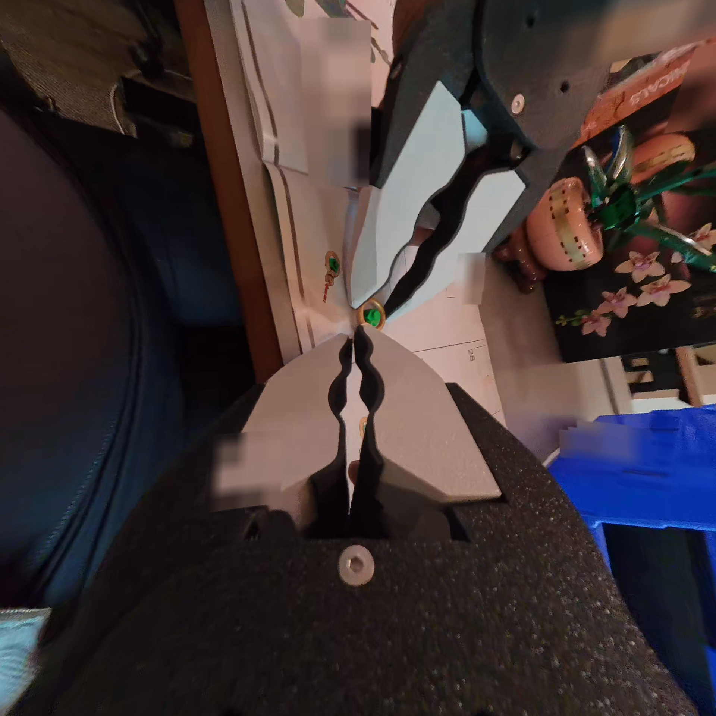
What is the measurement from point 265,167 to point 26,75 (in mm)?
960

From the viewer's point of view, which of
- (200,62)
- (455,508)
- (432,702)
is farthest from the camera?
(200,62)

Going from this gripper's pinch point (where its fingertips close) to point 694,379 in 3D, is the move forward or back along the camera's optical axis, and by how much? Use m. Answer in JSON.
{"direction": "forward", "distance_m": 1.150}

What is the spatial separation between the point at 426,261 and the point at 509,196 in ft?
0.159

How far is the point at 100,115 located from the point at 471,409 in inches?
41.72

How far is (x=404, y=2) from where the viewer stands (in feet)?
0.430

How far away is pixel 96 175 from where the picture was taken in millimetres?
177

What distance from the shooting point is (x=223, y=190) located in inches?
5.72

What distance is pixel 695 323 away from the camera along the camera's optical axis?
286mm

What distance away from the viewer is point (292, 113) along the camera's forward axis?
155 mm

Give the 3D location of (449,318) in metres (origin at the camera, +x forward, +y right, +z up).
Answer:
(0.221, 0.067, 0.029)

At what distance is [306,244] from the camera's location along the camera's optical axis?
5.70 inches

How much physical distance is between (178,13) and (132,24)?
3.472 ft

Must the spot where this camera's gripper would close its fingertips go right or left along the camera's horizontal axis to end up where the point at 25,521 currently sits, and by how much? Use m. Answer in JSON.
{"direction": "left", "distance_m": 0.121}

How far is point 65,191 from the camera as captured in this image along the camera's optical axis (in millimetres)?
132

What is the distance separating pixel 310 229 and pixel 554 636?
0.510ft

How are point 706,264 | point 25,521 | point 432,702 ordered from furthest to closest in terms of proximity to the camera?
point 706,264 > point 25,521 > point 432,702

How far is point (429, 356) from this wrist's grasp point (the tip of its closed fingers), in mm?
73

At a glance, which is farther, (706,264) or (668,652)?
(706,264)

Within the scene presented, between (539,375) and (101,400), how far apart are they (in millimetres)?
353

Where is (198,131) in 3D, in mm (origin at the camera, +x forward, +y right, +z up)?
(803, -427, 605)

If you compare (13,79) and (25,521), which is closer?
(25,521)

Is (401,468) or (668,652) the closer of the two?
(401,468)

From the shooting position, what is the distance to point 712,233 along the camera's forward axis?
27.1cm

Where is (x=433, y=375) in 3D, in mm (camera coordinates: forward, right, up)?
(99, 25, -6)

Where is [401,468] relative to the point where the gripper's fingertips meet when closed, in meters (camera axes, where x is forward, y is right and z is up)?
(-0.075, 0.012, -0.036)

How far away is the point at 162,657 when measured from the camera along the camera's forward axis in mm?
40
